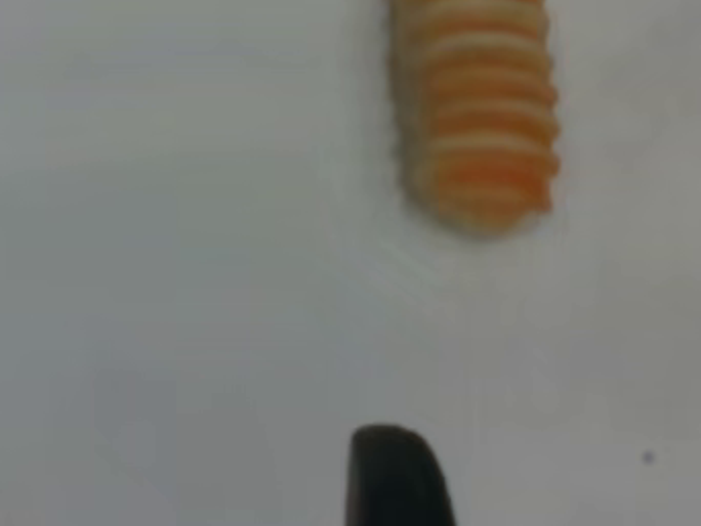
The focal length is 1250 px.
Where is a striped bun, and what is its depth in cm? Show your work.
Location: (472, 66)
Endpoints: (391, 79), (552, 65)
Size in the image = √((552 - 391)² + (79 - 65)²) = 162 px
Actual size ≈ 6.6 cm
Depth = focal length · actual size / size in the image = 1250 · 6.6 / 162 = 50.9 cm
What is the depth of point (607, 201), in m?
0.527
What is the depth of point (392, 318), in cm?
50.6
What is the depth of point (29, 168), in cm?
53.5
